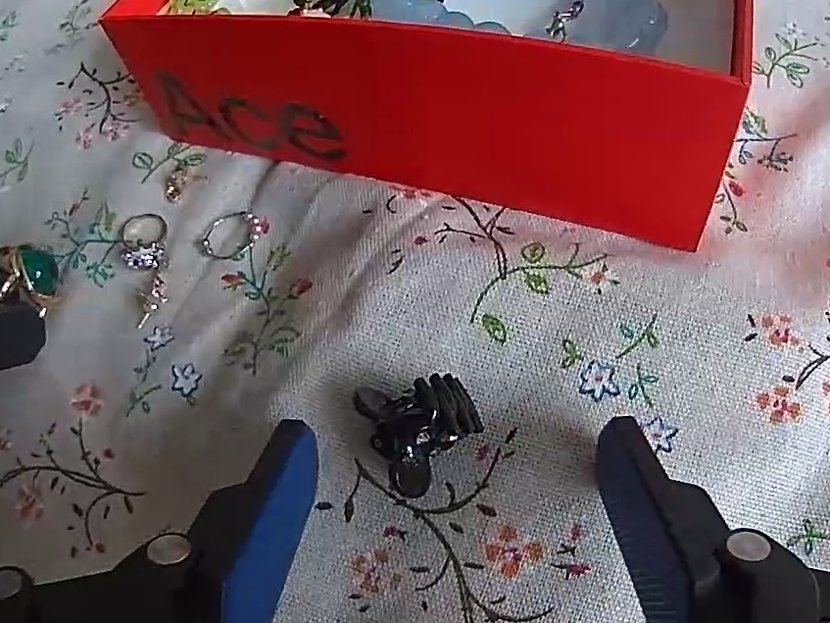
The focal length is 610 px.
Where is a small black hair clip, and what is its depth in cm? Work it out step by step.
Position in the image: (432, 416)
Opposite edges: (374, 449), (472, 401)
Apparent size = √((472 − 374)² + (449 − 401)²) = 109 px
Actual size ≈ 2.2 cm
Distance = focal length × actual size ÷ apparent size = 610 × 2.2 ÷ 109 = 12.3 cm
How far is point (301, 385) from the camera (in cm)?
13.5
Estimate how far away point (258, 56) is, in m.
0.14
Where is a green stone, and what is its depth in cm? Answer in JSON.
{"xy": [40, 265], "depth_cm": 15.3}
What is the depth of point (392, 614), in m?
0.11
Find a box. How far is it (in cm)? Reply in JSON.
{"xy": [616, 141], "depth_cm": 12.4}
